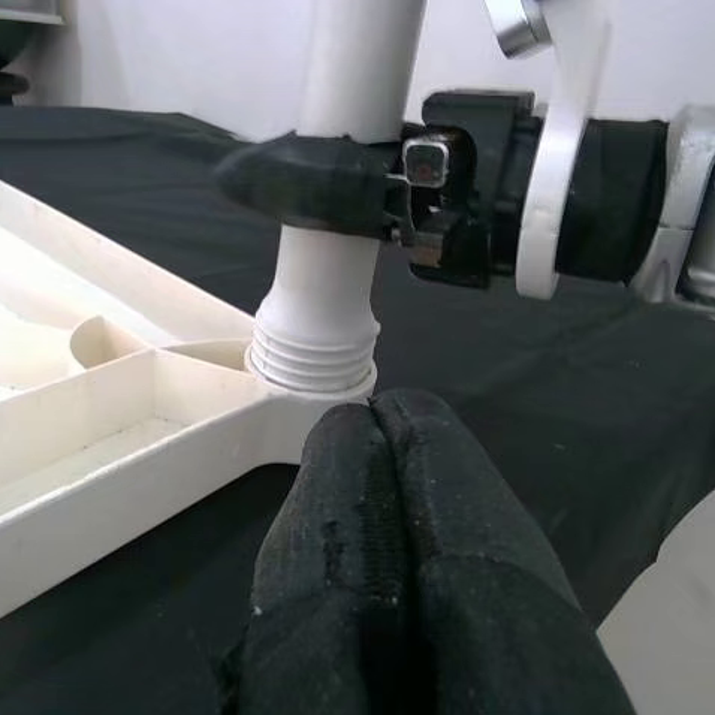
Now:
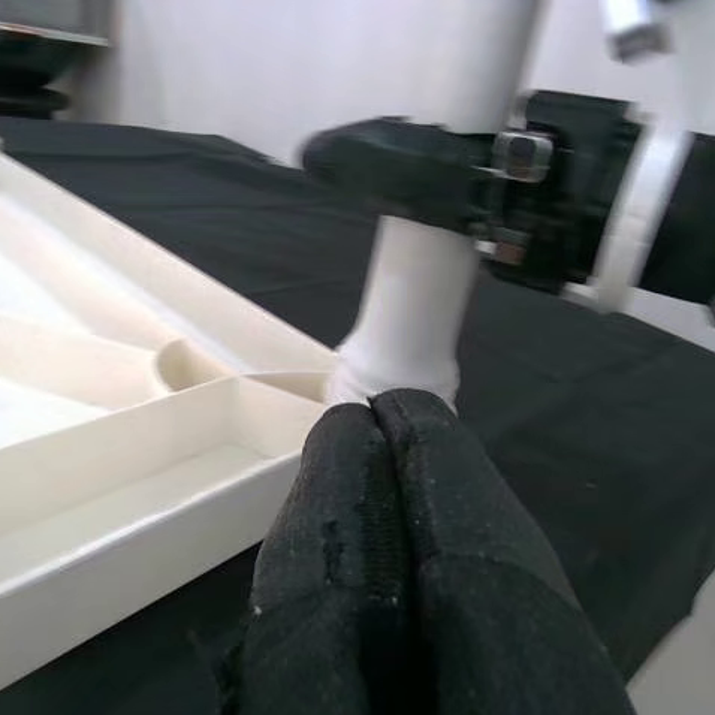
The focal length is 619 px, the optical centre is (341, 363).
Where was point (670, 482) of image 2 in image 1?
[628, 440]
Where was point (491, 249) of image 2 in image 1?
moved
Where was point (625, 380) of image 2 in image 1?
[589, 340]
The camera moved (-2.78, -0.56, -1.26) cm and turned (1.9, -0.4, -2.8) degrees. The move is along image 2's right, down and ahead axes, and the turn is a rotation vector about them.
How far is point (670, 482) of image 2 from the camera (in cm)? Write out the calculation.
In image 1: (628, 440)
Lens distortion: small
Without the rotation = (628, 440) rotated by (-1.9, 0.4, 2.8) degrees = (630, 475)
Shift in x = 630 - 670 = -40 px
Pixels from centre = 630 - 341 = 289 px
Depth = (focal length * move right - pixels from centre * move ahead) / shift = (619 * (-2.78) - 289 * (-1.26)) / (-40) = (-1720.82 - (-364.14)) / (-40) = -1356.68 / (-40) = 33.9 cm
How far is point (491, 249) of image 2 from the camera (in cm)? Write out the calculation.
In image 1: it moved, so can't triangulate
Estimated depth ≈ 19.4 cm
